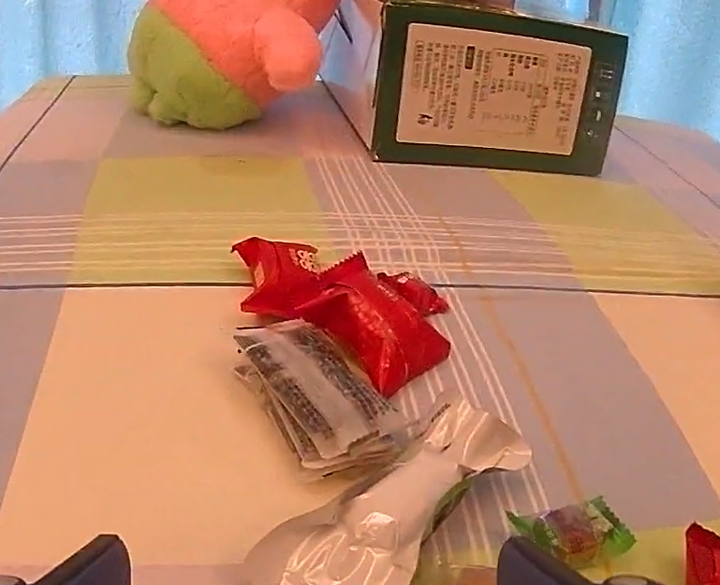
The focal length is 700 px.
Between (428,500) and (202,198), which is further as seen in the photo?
(202,198)

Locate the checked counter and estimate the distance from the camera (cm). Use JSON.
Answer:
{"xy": [147, 385], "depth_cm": 28.7}

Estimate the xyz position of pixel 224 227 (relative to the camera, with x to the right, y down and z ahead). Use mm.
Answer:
(-79, -39, 405)

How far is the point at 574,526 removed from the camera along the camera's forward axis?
22.9 centimetres

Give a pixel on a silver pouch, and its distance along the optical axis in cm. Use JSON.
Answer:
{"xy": [362, 553], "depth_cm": 20.4}

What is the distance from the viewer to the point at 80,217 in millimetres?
403

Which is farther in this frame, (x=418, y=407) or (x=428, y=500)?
(x=418, y=407)

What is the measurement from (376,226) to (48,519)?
267mm

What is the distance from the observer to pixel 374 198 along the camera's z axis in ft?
1.515

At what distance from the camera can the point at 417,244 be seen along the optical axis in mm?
409

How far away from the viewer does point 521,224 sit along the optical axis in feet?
1.501

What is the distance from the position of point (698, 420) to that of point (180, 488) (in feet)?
0.797

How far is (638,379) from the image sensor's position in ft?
1.091

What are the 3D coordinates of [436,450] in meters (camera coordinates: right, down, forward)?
(0.028, 0.056, 0.244)

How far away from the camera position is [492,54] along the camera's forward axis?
49.7 centimetres

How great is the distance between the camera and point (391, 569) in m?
0.199

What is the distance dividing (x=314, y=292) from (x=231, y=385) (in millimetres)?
56

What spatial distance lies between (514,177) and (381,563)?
0.392 metres

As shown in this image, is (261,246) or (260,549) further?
(261,246)
